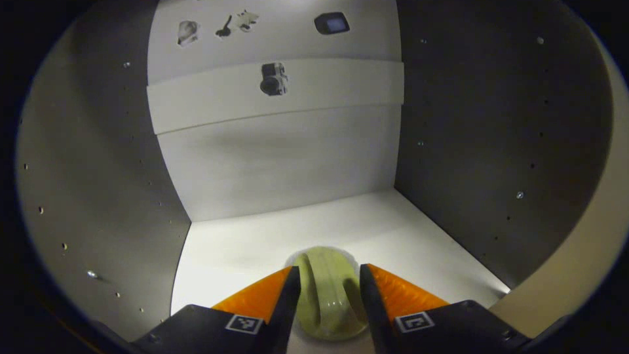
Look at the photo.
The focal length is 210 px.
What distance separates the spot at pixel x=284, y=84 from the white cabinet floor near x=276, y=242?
0.247 m
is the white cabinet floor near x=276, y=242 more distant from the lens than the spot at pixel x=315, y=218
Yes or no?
no
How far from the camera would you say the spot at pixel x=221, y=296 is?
0.197 m
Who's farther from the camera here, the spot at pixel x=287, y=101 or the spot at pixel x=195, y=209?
the spot at pixel x=195, y=209
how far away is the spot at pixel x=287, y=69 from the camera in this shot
0.231 m
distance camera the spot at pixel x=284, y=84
0.242 m
